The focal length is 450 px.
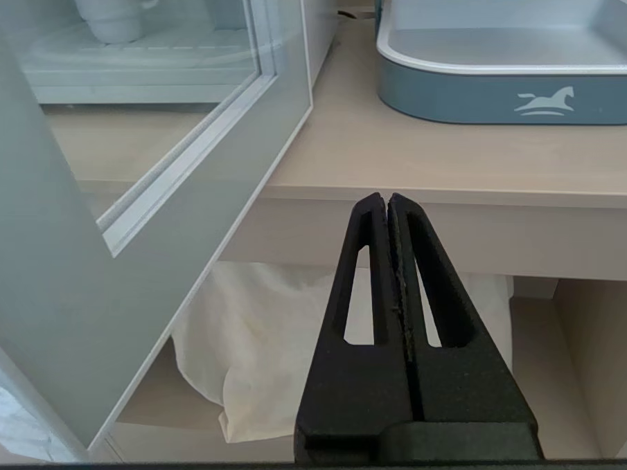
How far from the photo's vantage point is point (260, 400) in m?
0.731

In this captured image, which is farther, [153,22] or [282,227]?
[153,22]

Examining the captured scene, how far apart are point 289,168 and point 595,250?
11.49 inches

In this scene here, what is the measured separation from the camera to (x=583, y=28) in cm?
66.2

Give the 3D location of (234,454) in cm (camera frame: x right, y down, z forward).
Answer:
(-13.1, 37.1, 77.3)

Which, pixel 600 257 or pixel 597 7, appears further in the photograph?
pixel 597 7

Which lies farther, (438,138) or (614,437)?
(614,437)

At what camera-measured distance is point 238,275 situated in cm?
64.1

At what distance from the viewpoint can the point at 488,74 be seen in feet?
1.384

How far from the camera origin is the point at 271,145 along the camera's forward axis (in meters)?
0.390

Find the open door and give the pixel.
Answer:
(42, 210)

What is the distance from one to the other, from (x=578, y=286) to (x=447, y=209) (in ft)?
1.784

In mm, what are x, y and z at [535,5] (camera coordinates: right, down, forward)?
(344, -355, 663)

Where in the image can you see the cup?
(111, 10)

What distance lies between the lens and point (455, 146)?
0.428m

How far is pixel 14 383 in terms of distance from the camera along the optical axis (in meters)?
0.159

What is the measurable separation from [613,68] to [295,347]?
0.534 metres

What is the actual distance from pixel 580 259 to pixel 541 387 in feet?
1.468

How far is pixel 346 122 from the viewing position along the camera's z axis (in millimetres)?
484
